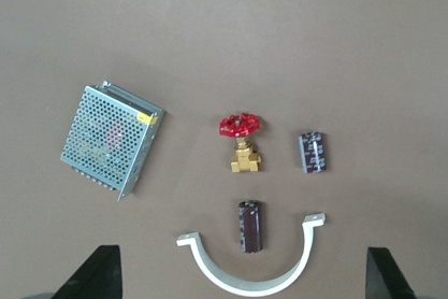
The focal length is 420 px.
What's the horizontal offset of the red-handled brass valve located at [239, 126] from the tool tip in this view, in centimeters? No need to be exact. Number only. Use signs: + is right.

-3

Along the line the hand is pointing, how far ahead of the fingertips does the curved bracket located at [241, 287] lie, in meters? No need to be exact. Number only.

0.37

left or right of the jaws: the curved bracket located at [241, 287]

left

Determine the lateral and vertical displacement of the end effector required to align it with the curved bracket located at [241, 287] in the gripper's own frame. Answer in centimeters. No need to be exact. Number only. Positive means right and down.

[-3, 21]

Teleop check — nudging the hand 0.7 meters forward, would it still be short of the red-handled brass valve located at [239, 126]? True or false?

False

